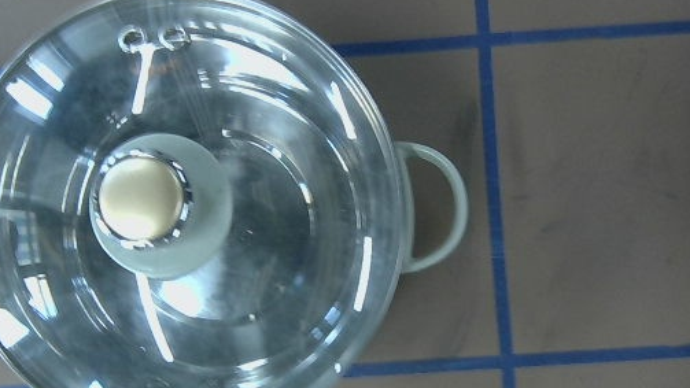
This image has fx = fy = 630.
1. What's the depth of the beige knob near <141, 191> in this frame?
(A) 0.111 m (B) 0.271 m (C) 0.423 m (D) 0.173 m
B
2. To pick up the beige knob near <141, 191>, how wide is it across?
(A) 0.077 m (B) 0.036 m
B
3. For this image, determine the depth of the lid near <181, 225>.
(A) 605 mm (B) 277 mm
B
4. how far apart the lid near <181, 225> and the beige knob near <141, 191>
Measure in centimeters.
2.2 cm.
